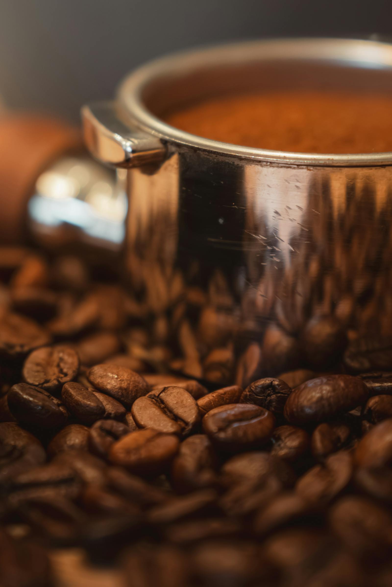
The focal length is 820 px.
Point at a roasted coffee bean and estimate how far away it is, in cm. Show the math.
Position in the image: (324, 398)
Endpoints: (284, 411), (365, 385)
Span in pixels = √((365 - 284)² + (411 - 385)²) = 85 px
Actual span ≈ 1.2 cm
Depth = focal length · actual span / span in pixels = 820 · 1.2 / 85 = 11.6 cm
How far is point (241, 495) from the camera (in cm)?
10.5
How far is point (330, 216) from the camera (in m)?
0.12
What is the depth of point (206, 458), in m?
0.11
